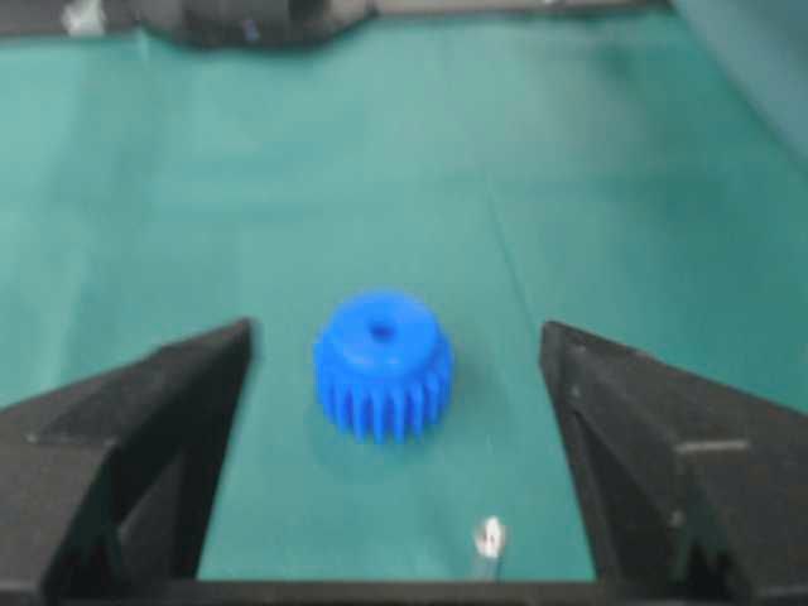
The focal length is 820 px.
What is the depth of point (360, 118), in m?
0.581
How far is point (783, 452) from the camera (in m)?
0.095
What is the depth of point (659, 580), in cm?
11.4
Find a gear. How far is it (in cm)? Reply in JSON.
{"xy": [380, 364], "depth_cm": 35.6}
